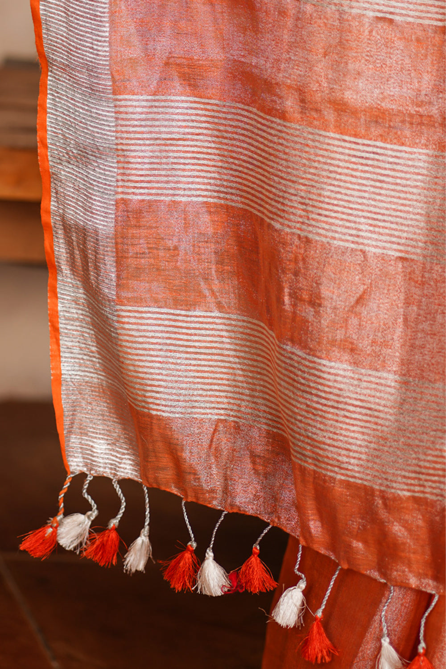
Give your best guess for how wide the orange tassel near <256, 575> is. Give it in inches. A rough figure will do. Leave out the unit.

1

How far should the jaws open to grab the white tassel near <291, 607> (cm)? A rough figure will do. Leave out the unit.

2

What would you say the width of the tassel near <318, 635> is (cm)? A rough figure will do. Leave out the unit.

2

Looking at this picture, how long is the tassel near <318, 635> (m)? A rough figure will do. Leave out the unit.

0.07

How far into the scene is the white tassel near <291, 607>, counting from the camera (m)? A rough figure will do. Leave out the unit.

0.69

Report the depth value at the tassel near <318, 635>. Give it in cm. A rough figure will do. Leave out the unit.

68

